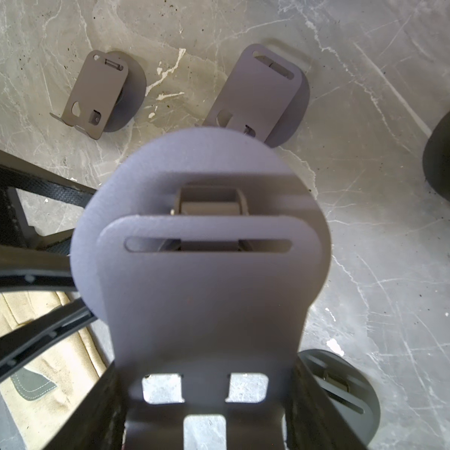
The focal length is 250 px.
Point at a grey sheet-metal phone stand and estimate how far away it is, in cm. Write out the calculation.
Location: (109, 88)
Edge pixels: (77, 78), (135, 113)
Size in the image = √((135 - 77)² + (113 - 78)²) = 68 px
Physical size ≈ 7.0 cm
Distance from the camera = focal length × physical size / size in the image = 250 × 7.0 / 68 = 25.7 cm
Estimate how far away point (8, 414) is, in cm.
30.1
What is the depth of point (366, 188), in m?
0.22
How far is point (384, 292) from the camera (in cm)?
20.9
